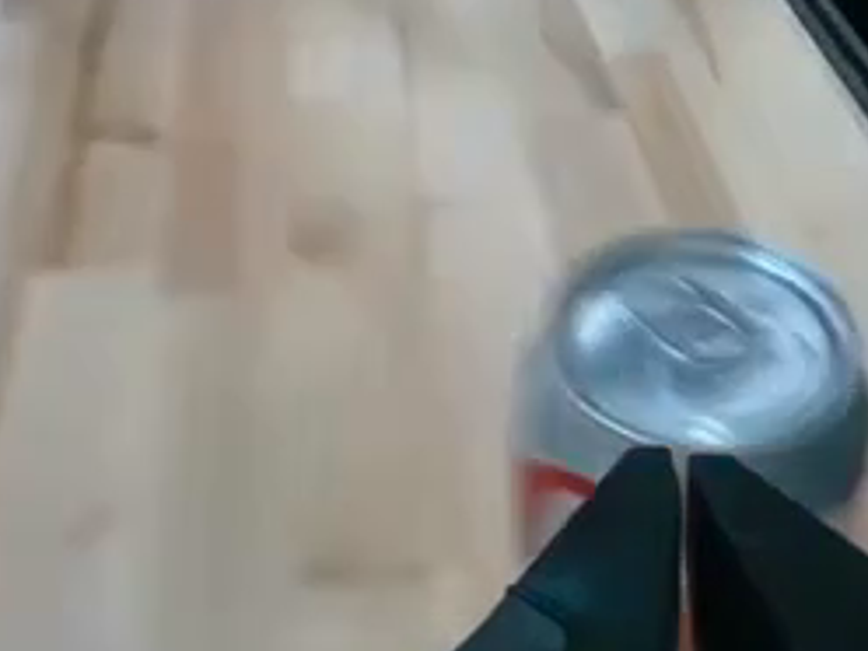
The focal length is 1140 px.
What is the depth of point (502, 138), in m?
0.45
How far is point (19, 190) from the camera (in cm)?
41.7
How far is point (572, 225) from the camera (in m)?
0.41
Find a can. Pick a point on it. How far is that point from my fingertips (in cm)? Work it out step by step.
Where the fingertips would meet: pixel (682, 499), depth: about 11.0 cm
Can: pixel (694, 355), depth: about 18.9 cm
Forward = object depth - fingertip depth = 18.9 - 11.0 = 7.9 cm
Right of the fingertips: about 0.9 cm
Down from the fingertips: about -1.0 cm
Total distance = sqrt(forward^2 + right^2 + down^2) = sqrt(7.9^2 + 0.9^2 + (-1.0)^2) = 8.0 cm
